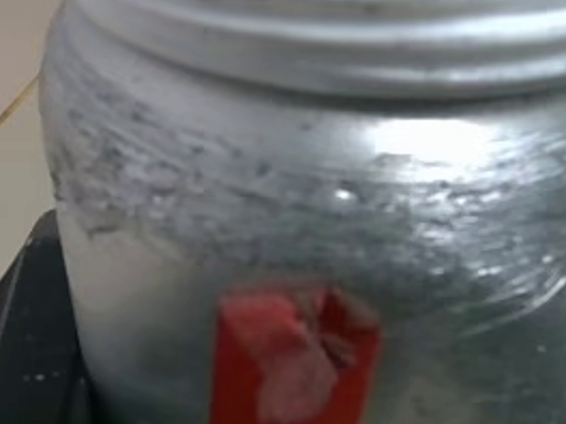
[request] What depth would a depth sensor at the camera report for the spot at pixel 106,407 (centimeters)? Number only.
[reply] 6.4
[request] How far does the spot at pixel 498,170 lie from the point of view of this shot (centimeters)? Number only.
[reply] 5.4
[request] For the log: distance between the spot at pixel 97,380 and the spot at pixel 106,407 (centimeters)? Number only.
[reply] 0.2
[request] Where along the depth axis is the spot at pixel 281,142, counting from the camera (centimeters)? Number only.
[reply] 5.3
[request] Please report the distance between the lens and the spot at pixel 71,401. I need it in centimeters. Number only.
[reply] 6.2
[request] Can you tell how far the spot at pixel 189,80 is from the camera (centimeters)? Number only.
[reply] 5.3
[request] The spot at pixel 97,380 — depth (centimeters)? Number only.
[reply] 6.4
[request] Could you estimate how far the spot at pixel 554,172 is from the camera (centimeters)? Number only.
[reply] 5.6
